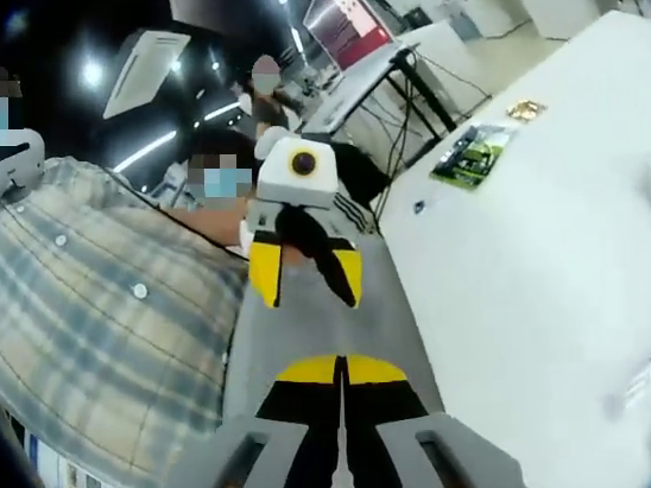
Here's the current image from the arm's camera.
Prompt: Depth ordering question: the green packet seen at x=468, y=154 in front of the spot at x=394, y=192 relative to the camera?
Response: Yes

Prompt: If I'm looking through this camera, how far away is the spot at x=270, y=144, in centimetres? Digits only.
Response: 25.4

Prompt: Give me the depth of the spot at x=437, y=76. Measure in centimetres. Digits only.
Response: 144.4

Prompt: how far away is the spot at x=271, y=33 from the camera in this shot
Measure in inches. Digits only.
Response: 135.0

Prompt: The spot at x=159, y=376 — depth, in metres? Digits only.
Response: 0.154

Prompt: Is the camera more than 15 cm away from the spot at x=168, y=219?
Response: Yes

